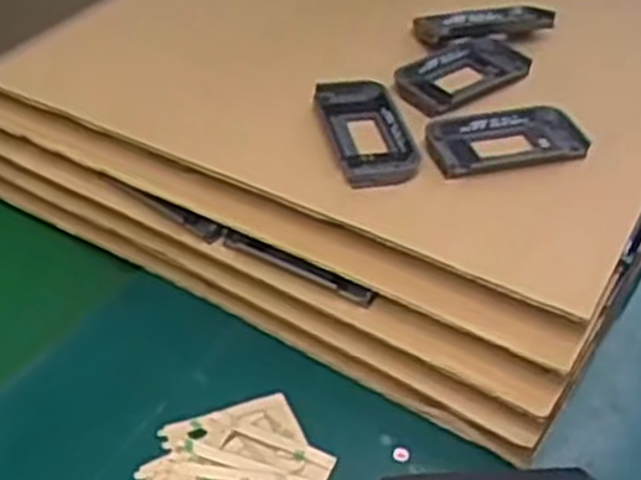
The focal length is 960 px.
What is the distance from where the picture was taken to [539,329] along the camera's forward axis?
393mm

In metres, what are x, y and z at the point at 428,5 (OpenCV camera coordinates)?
(0.062, -0.134, 0.552)

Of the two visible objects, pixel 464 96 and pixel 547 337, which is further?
pixel 464 96

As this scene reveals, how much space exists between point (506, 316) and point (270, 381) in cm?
10.6

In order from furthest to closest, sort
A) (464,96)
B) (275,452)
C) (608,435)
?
(464,96)
(608,435)
(275,452)

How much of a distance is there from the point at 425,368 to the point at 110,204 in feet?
0.568

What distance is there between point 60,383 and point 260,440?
0.089m

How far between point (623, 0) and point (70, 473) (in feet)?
1.399

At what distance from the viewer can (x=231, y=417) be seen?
0.402 meters

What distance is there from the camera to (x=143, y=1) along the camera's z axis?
1.821 ft

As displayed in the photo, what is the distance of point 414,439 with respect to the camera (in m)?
0.407

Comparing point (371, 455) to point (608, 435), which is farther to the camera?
point (608, 435)

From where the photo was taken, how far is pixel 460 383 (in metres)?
0.399

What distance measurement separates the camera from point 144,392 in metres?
0.409

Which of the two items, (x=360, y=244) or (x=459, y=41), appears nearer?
(x=360, y=244)

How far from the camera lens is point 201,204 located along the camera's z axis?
0.442m

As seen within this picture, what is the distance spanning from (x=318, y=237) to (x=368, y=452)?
0.095m

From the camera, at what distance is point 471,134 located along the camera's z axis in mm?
470

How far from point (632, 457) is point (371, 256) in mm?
161

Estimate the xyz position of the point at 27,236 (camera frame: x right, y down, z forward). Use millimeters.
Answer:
(-151, -2, 500)

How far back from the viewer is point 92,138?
471 mm

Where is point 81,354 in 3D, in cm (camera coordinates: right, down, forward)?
(-10.4, 5.0, 42.0)

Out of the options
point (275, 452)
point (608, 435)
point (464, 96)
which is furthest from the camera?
point (464, 96)
